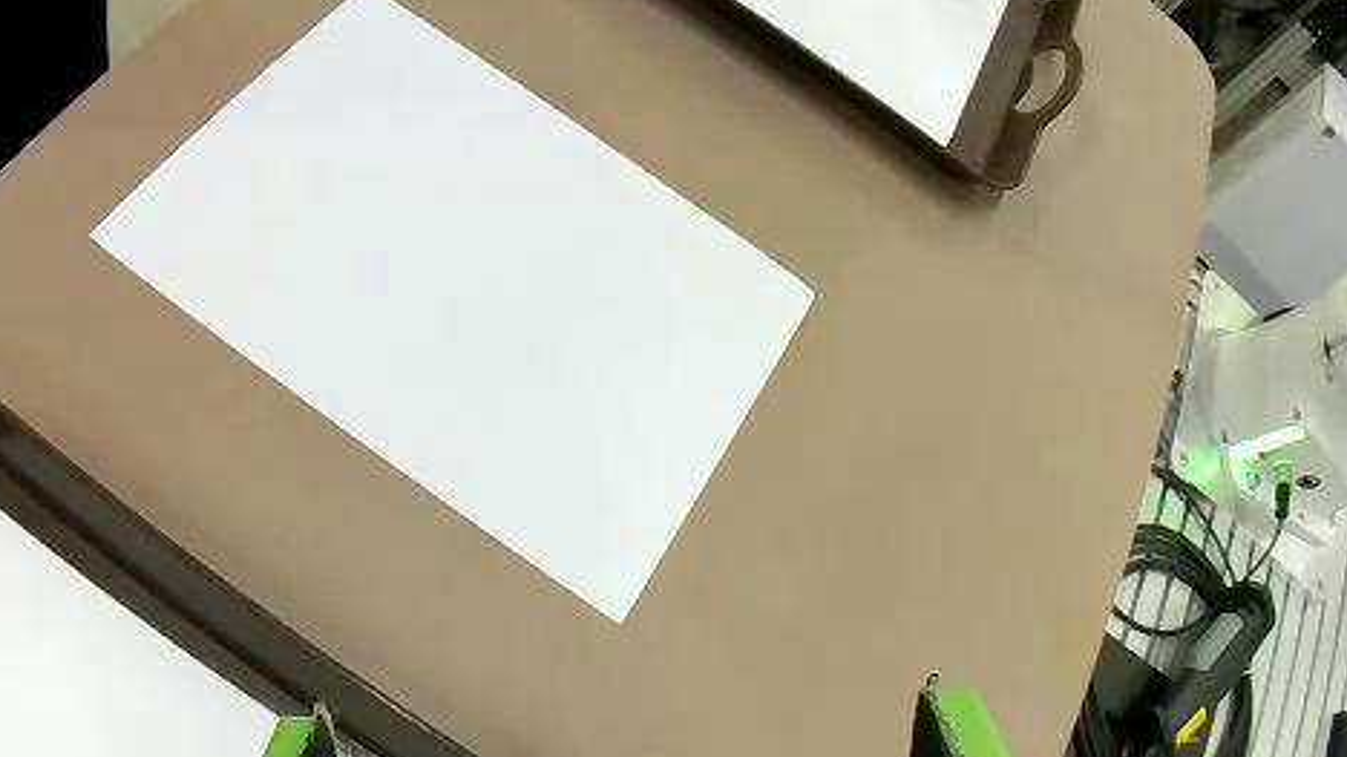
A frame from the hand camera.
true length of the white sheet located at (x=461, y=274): 29.6 cm
